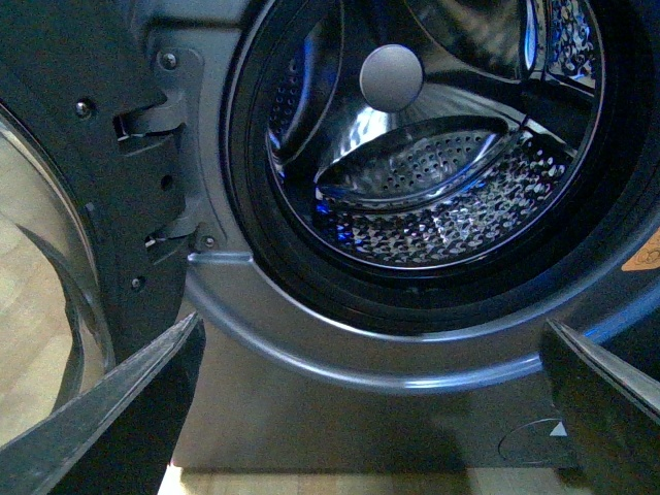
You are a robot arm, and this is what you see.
Looking at this photo, what's the depth of the surface at (103, 386)?
a) 72 millimetres b) 271 millimetres c) 140 millimetres
a)
distance the surface at (229, 240) and the surface at (480, 384)
a) 158 millimetres b) 326 millimetres
b)
whether the surface at (480, 384) is farther from the viewer than the surface at (88, 441)
a) Yes b) No
a)
What's the spatial distance between the surface at (103, 386) and the surface at (41, 98)?
a) 193 millimetres b) 93 millimetres c) 45 millimetres d) 22 millimetres
a)
What is the depth value of the surface at (185, 385)?
a) 62 millimetres b) 89 millimetres
b)
Is the surface at (229, 240) or the surface at (41, 98) the nearer one?
a) the surface at (229, 240) b) the surface at (41, 98)
b)
